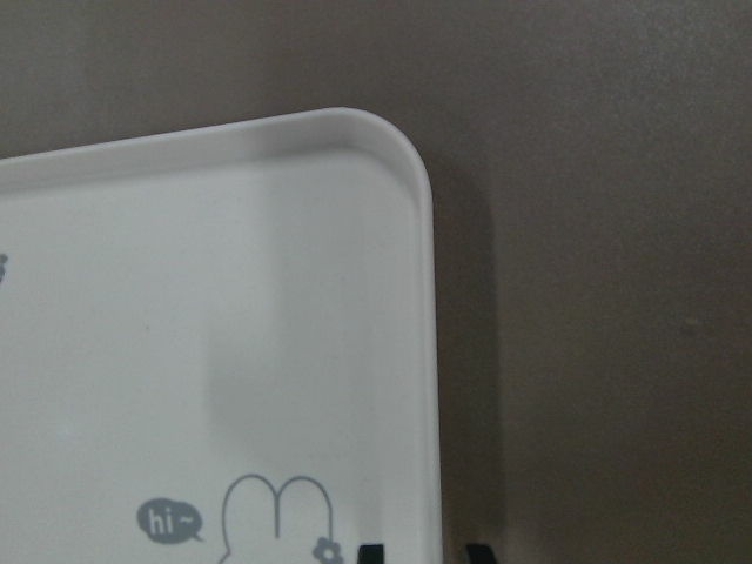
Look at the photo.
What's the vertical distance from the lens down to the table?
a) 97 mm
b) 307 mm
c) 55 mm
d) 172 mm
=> d
